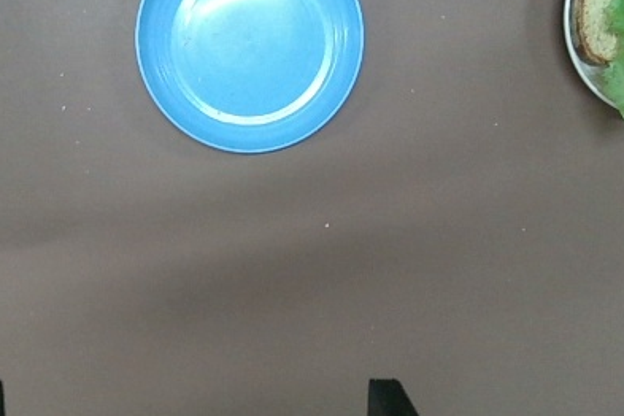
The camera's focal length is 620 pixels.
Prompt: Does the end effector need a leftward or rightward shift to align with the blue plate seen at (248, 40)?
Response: Right

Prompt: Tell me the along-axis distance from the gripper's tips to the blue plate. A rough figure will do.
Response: 40 centimeters

